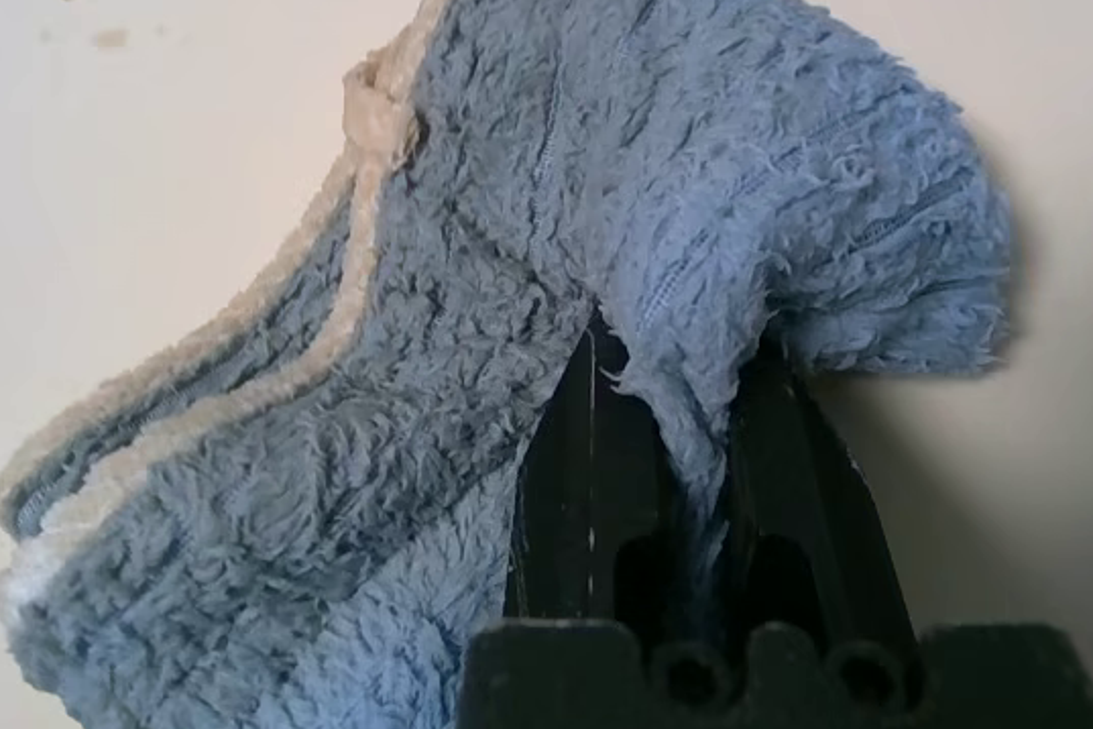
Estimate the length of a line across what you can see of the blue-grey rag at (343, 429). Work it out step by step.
Physical span ≈ 14.2 cm
Edge pixels: (18, 664), (876, 44)
Span in the image = √((876 - 18)² + (664 - 44)²) = 1059 px
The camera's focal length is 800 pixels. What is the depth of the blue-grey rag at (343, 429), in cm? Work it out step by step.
Depth = focal length × physical span / span in the image = 800 × 14.2 / 1059 = 10.7 cm
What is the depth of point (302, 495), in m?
0.11
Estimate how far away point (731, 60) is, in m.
0.10
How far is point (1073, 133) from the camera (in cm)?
11.5
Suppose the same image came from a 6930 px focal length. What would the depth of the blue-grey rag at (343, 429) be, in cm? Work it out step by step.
Depth = focal length × physical span / span in the image = 6930 × 14.2 / 1059 = 92.9 cm
